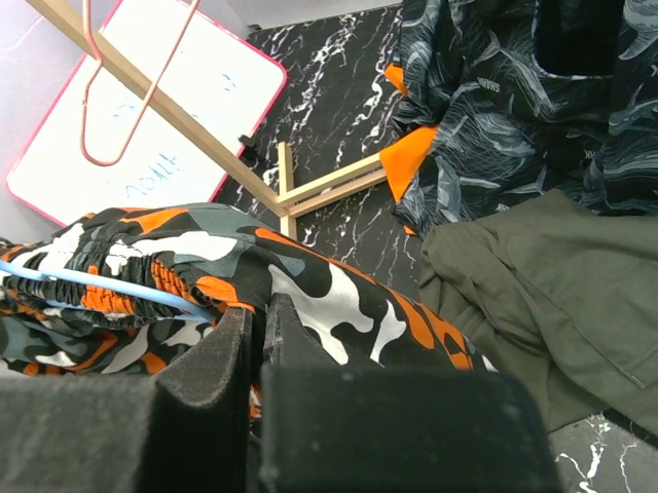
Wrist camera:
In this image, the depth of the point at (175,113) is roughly 463 mm.
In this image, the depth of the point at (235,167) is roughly 549 mm.
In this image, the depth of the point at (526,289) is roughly 391 mm.
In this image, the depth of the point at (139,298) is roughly 161 mm.
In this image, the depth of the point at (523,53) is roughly 356 mm.
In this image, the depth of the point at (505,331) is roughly 403 mm.
